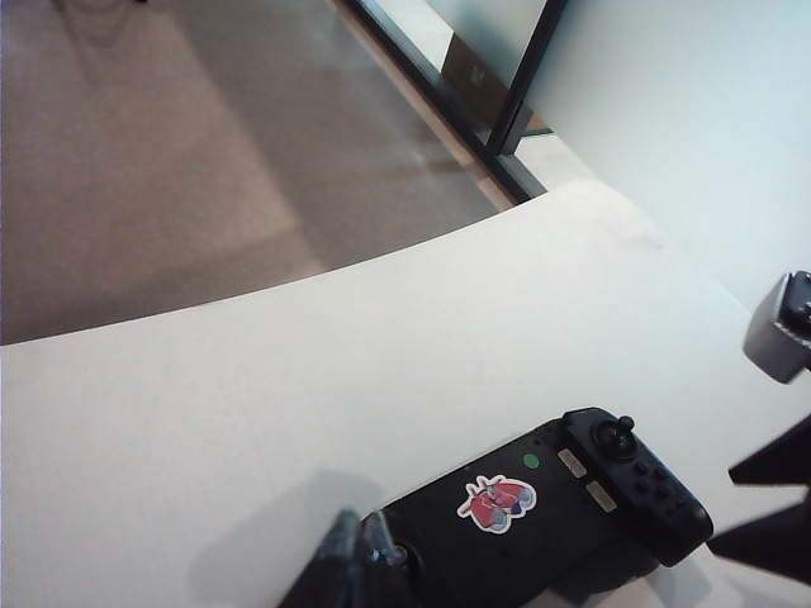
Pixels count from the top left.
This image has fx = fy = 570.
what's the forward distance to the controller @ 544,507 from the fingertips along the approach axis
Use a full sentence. Counting only the direction the gripper points, the controller @ 544,507 is ahead of the jaw tips by 7.2 in.
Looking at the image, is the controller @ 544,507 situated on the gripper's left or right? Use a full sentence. To line up with the controller @ 544,507, the gripper must shift right.
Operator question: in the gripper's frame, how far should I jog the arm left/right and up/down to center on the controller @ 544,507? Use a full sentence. The sideways and vertical offset from the gripper's axis to the controller @ 544,507 is 3.4 in to the right and 7.8 in down.
